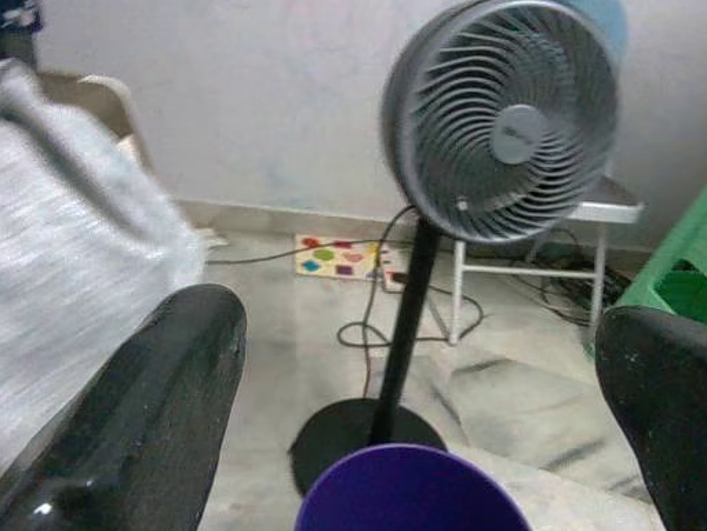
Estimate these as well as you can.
The image puts the spot at (416, 170) at a depth of 57.2 centimeters.
Of the spot at (695, 258) and the spot at (487, 11), the camera is farther from the spot at (695, 258).
The distance from the camera to the spot at (3, 232) is 21.6 centimeters.
When the spot at (22, 257) and the spot at (11, 139) are compared by distance to the camera, the closer is the spot at (22, 257).
The spot at (62, 337) is at a depth of 22.1 centimeters.
As the crow flies, the spot at (695, 258) to the spot at (62, 337) is 120.3 centimeters.
